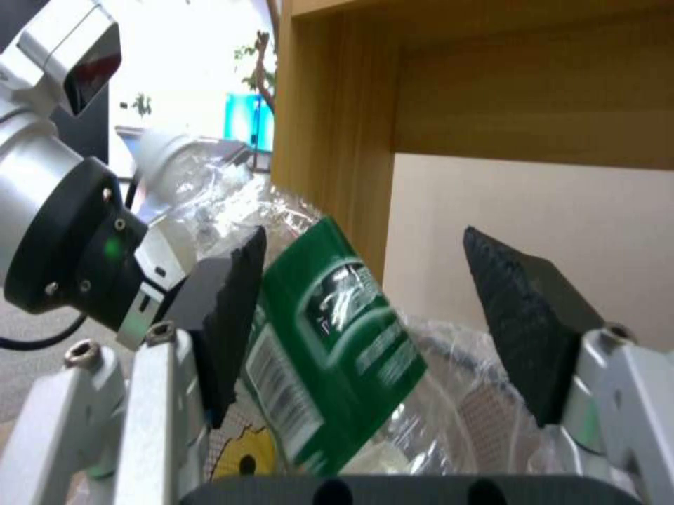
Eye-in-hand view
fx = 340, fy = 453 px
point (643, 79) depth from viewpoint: 51.5 cm.
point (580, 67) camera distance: 56.3 cm.
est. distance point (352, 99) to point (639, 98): 46.1 cm.
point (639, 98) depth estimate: 52.0 cm.
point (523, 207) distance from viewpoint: 87.2 cm.
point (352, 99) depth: 64.6 cm.
